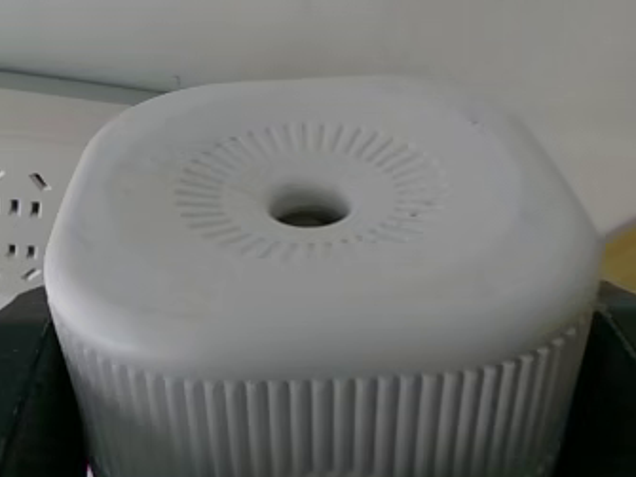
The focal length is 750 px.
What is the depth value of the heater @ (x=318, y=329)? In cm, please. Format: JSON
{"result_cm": 6.5}
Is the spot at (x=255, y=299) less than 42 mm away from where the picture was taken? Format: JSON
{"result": false}
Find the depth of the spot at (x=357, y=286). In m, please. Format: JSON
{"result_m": 0.069}
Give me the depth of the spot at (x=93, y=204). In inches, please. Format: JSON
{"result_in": 3.1}
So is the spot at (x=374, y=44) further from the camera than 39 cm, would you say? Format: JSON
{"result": false}
